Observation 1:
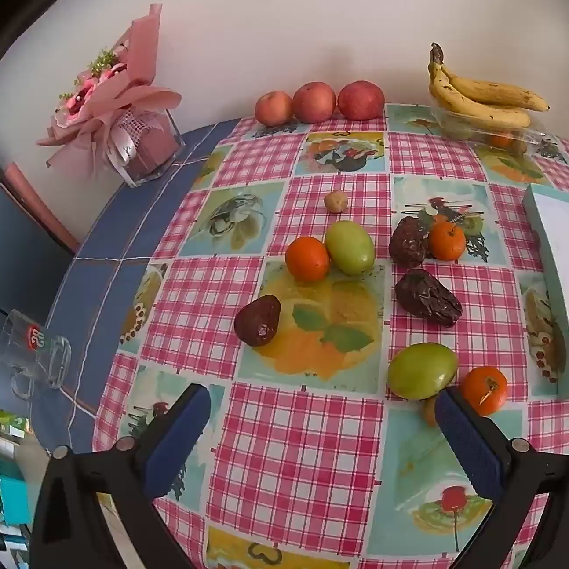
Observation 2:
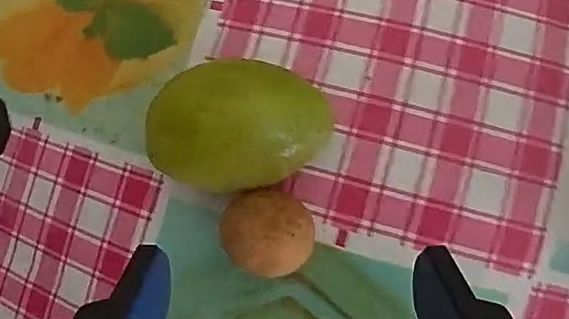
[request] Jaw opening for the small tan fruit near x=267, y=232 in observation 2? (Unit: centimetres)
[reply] 2.7 centimetres
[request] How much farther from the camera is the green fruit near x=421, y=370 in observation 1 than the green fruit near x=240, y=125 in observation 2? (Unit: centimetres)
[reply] 2.6 centimetres
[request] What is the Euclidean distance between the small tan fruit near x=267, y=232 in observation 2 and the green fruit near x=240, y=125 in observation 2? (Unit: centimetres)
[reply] 3.0 centimetres
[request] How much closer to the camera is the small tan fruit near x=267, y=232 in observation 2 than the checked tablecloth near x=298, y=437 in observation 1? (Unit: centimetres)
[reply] 4.5 centimetres
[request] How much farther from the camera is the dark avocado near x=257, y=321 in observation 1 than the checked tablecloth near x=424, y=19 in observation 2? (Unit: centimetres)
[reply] 4.2 centimetres
